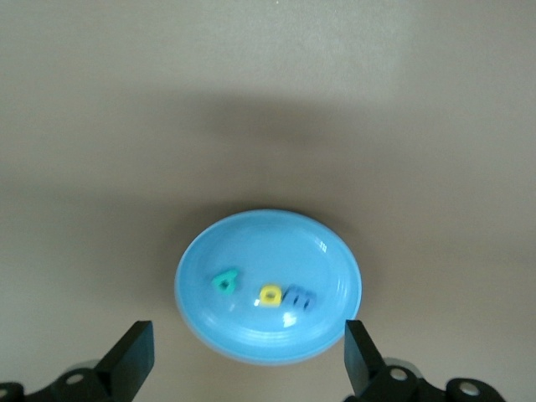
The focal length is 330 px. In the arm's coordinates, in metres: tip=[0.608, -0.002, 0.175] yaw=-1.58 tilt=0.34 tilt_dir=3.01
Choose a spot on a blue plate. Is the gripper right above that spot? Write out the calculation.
Blue plate: pixel (269, 280)
Where the gripper would land: (267, 192)
Gap right in the image ≈ 0.000 m
Gap up in the image ≈ -0.104 m
Image right, in the arm's axes = (cos(yaw), sin(yaw)) = (cos(-1.58), sin(-1.58)) = (-0.009, -1.000)
Image up, in the arm's axes = (-sin(yaw), cos(yaw)) = (1.000, -0.009)
Move = gap right × image right + gap up × image up = 0.000 × (-0.009, -1.000) + (-0.104) × (1.000, -0.009) = (-0.104, 0.001) m
New position = tip + move = (0.608, -0.002) + (-0.104, 0.001) = (0.504, -0.001) m
Length of the move = √((-0.104)² + 0.001²) = 0.104 m
Lined up (within 0.02 m)? 0.104 ≥ 0.02, so no
